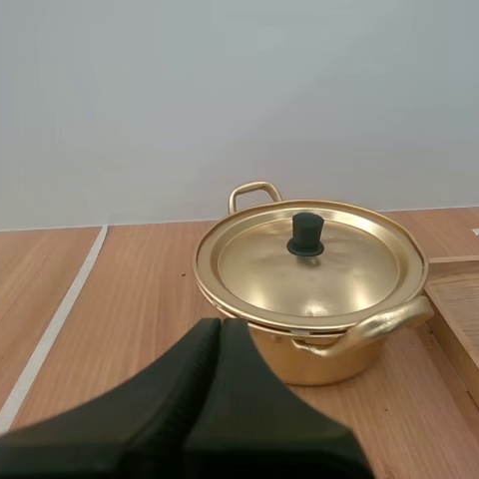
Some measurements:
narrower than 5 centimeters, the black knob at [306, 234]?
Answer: Yes.
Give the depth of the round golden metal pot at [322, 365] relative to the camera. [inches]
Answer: 9.9 inches.
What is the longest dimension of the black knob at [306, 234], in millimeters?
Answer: 32 millimeters.
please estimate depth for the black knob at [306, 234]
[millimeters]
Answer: 274 millimeters.
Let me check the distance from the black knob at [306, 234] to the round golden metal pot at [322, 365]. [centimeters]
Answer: 8.9 centimeters.
